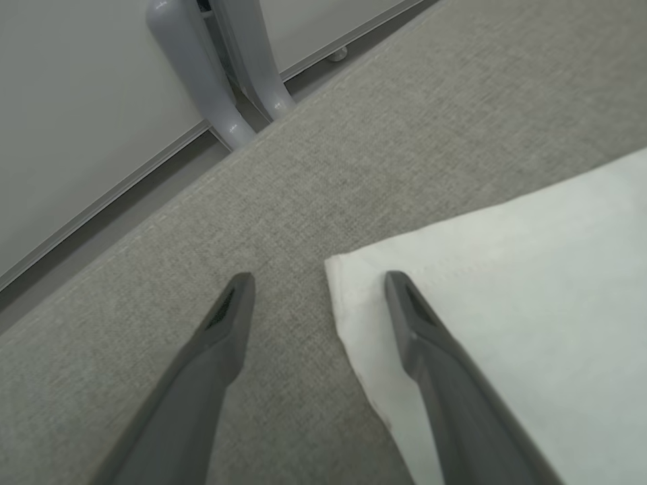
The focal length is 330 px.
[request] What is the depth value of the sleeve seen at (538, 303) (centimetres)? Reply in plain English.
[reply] The estimated depth of the sleeve seen at (538, 303) from the camera is 9.7 cm.
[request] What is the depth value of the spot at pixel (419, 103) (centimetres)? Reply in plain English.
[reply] The estimated depth of the spot at pixel (419, 103) from the camera is 13.1 cm.
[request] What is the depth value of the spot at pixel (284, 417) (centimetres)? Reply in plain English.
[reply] The estimated depth of the spot at pixel (284, 417) from the camera is 9.2 cm.
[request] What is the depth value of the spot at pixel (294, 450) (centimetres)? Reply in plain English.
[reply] The estimated depth of the spot at pixel (294, 450) from the camera is 8.8 cm.
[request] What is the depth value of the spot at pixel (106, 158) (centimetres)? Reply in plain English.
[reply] The estimated depth of the spot at pixel (106, 158) from the camera is 39.9 cm.
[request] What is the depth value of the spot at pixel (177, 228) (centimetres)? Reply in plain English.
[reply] The estimated depth of the spot at pixel (177, 228) from the camera is 12.3 cm.
